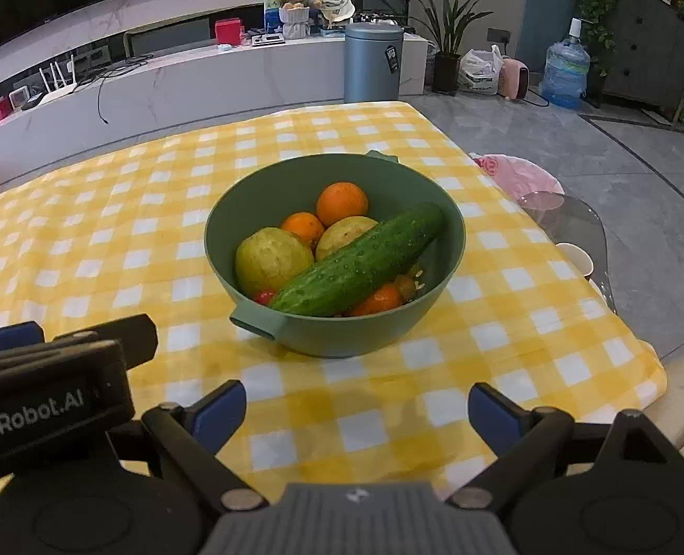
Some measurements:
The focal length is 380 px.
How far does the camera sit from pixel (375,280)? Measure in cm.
It's 26.2 cm away.
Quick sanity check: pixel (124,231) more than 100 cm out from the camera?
no
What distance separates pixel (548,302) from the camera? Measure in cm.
Looks like 32.6 cm.
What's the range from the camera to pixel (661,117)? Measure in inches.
Depth: 84.0 in.
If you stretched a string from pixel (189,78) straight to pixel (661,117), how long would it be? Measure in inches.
roughly 128.6 in
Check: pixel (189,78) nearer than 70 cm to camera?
no
